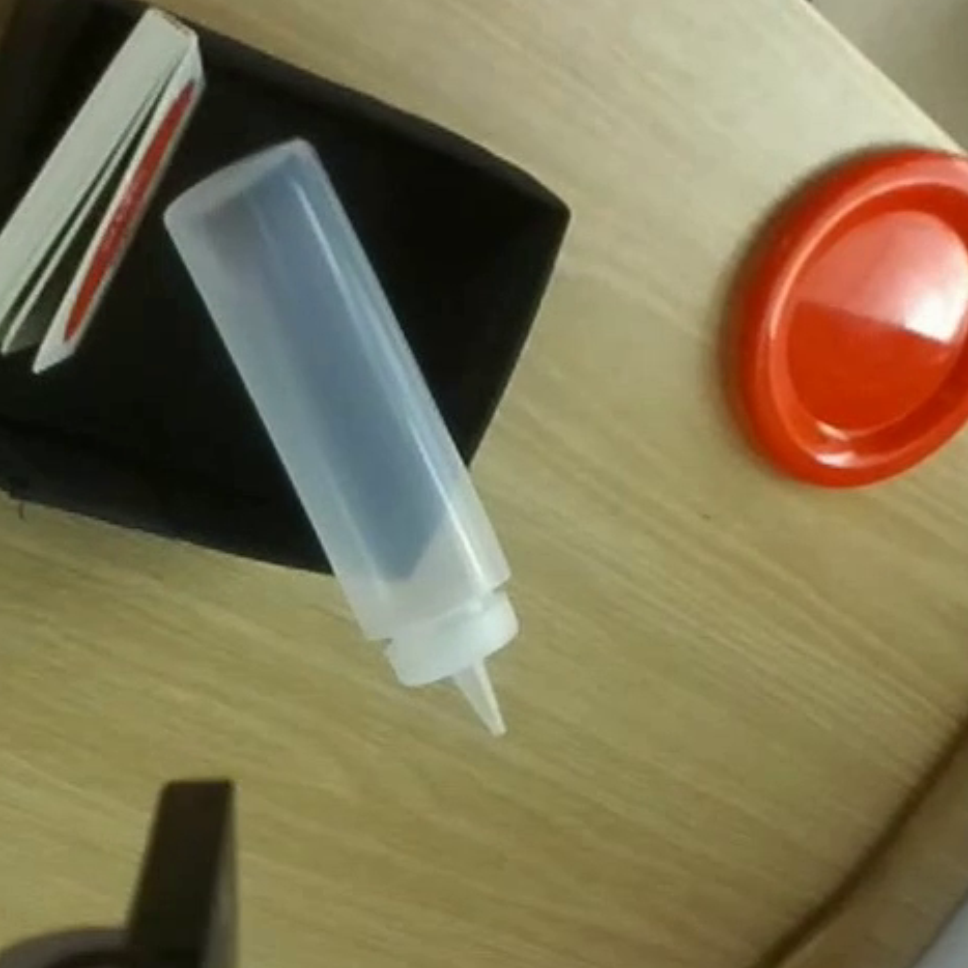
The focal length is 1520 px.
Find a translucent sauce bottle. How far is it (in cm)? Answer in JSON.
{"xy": [365, 401], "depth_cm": 44.6}
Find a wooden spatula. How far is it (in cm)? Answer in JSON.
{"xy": [913, 867], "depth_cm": 75.7}
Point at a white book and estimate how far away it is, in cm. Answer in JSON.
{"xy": [81, 191], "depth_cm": 37.5}
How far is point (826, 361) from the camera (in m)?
0.601
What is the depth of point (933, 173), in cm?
57.3
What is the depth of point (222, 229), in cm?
44.5
